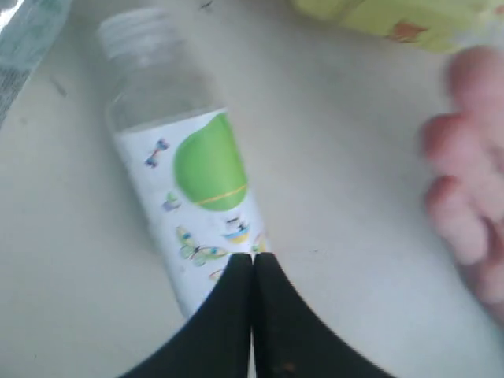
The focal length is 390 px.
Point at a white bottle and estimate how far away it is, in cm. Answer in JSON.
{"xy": [167, 117], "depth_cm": 19.0}
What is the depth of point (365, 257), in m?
0.276
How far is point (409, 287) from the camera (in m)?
0.284
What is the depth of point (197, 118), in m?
0.186
